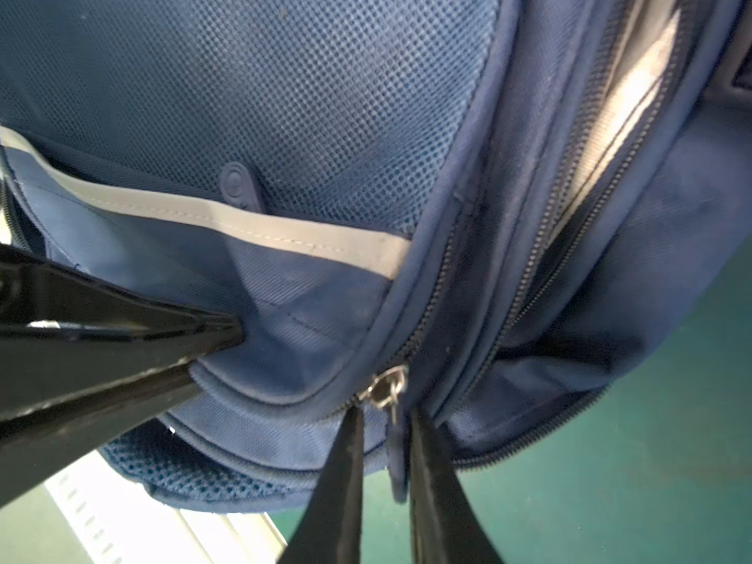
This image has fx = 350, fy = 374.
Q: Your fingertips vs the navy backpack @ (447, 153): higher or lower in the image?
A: lower
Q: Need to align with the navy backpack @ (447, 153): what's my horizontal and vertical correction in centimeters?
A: right by 1.6 cm / up by 6.9 cm
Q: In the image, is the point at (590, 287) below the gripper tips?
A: no
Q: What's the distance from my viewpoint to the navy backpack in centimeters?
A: 7.9 cm
